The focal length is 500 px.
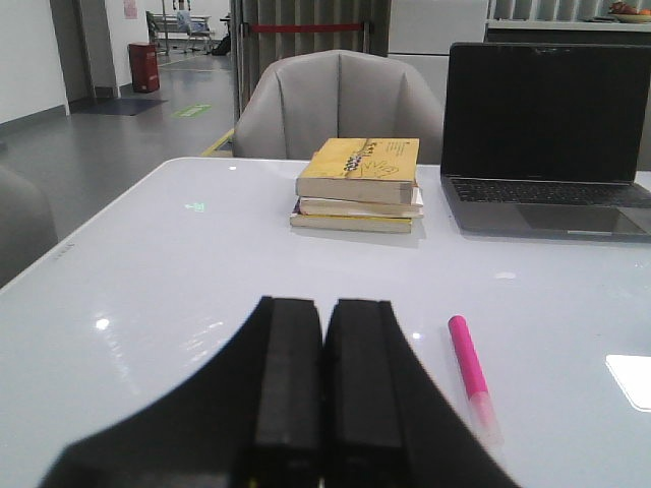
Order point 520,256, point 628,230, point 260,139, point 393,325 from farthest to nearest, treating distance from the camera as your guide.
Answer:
point 260,139 > point 628,230 > point 520,256 > point 393,325

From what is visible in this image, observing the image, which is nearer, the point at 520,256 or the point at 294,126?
the point at 520,256

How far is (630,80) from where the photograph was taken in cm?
75.3

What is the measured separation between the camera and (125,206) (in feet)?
2.266

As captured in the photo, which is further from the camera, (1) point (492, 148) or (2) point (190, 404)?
(1) point (492, 148)

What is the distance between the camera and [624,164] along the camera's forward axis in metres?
0.782

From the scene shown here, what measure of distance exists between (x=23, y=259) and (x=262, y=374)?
2.451 feet

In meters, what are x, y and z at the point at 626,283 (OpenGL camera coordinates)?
(0.306, -0.063, -0.514)

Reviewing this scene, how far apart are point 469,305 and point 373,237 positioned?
0.169 meters

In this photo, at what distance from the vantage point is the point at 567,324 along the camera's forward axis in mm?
445

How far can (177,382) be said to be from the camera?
0.370m

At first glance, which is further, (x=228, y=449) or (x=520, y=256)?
(x=520, y=256)

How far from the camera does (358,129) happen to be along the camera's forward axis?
46.18 inches

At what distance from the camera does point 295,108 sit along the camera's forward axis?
1139mm

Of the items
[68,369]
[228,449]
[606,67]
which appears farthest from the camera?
[606,67]

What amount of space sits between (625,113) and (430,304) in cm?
52.0

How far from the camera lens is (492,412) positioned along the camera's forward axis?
0.336 meters

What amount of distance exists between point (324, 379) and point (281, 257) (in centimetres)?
47.0

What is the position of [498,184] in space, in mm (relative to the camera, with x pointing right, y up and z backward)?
(263, 57, -764)

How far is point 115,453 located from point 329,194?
562mm

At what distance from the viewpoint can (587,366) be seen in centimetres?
39.3

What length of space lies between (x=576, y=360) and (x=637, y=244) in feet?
0.905

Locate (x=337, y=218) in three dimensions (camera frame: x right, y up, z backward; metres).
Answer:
(0.014, 0.004, -0.624)
